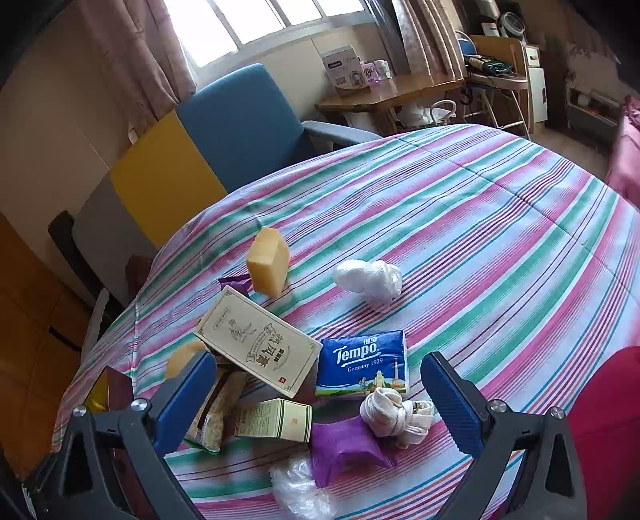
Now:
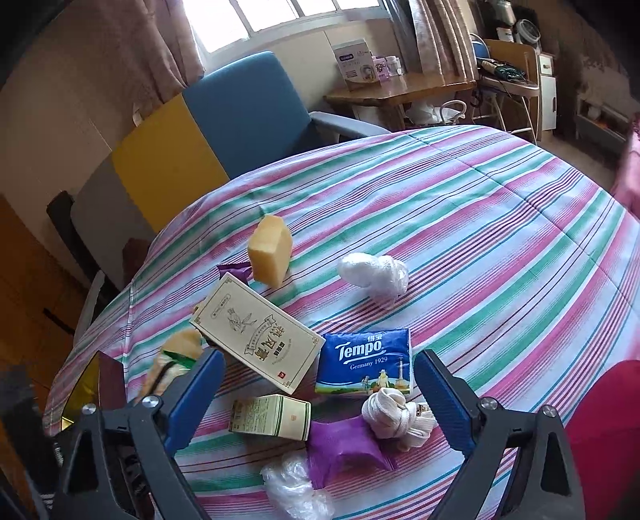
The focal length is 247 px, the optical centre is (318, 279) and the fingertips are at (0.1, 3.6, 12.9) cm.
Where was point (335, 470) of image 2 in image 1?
[336, 470]
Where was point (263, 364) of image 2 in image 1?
[264, 371]
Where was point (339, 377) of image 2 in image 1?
[337, 379]
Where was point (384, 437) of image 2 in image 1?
[382, 435]
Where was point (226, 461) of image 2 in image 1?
[236, 466]
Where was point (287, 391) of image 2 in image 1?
[288, 395]
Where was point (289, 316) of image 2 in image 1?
[287, 324]
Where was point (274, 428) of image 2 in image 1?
[276, 431]
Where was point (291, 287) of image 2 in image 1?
[290, 296]
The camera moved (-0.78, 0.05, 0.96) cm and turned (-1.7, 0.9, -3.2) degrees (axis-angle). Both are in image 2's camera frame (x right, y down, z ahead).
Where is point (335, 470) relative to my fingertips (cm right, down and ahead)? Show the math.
Same point in image 1: (336, 470)
Lens distortion: too large to triangulate
Depth by eye ~ 12.9 cm
Right of the camera ~ 1.2 cm
Down from the camera ~ 12.8 cm
From the fingertips = (right, down, depth) - fingertips = (1.2, 12.8, 12.9) - (0.1, 3.6, 12.9) = (1.1, 9.2, 0.0) cm
Between the fingers? no
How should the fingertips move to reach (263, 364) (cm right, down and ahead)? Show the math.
Same point in image 1: (264, 371)
Lens distortion: small
With the camera's turn undone = (264, 371) rotated by (1.7, -0.9, 3.2) degrees = (256, 360)
Parallax in x = 256 - 263 = -7 px, too small to triangulate
Depth by eye ~ 17.4 cm
Right of the camera ~ -4.1 cm
Down from the camera ~ 6.3 cm
From the fingertips = (right, down, depth) - fingertips = (-4.1, 6.3, 17.4) - (0.1, 3.6, 12.9) = (-4.2, 2.7, 4.5) cm
Between the fingers? no
